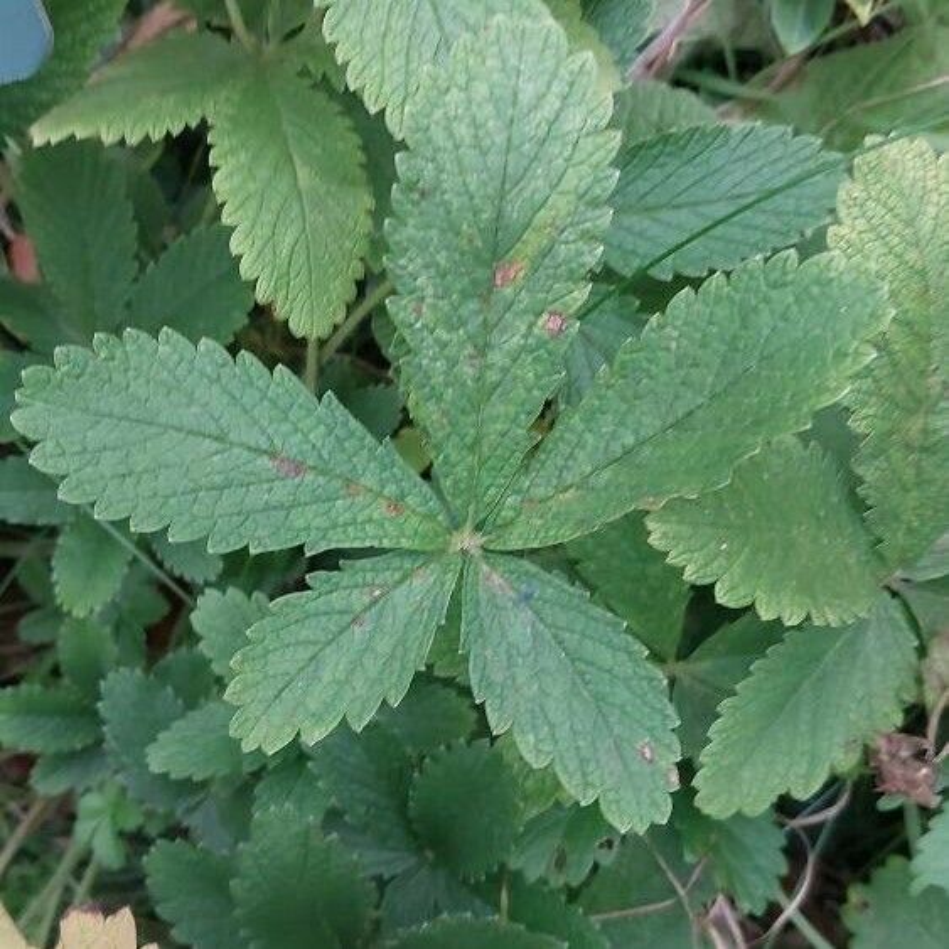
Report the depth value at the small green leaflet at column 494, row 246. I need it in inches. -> Roughly 9.3 inches.
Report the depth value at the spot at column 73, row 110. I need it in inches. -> Roughly 10.5 inches.
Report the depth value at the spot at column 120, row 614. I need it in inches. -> Roughly 12.2 inches.
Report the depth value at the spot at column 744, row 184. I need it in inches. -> Roughly 10.7 inches.
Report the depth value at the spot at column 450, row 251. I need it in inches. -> Roughly 9.3 inches.
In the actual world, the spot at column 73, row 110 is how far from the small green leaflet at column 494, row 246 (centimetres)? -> They're about 7.1 centimetres apart.
